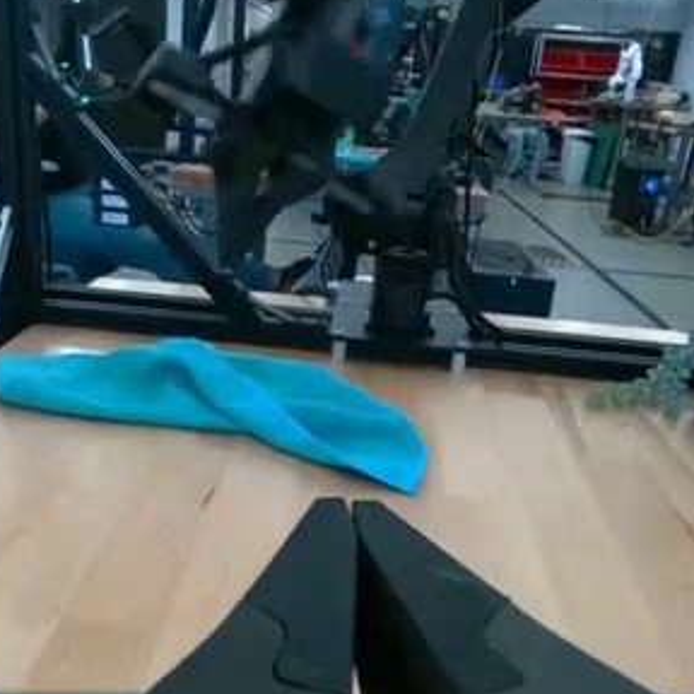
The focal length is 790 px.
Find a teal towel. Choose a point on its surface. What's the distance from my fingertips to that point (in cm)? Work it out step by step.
Where the fingertips would meet: at (347, 551), depth ≈ 10.9 cm
Teal towel: at (184, 384), depth ≈ 56.5 cm
Ahead = object depth − fingertip depth = 56.5 − 10.9 = 45.6 cm
Right of the fingertips ≈ -7.3 cm
Down from the fingertips ≈ -4.3 cm
Total distance = √(ahead² + right² + down²) = √(45.6² + (-7.3)² + (-4.3)²) = 46.4 cm
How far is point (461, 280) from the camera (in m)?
0.71
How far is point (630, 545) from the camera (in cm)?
44.3
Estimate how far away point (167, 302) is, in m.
0.77
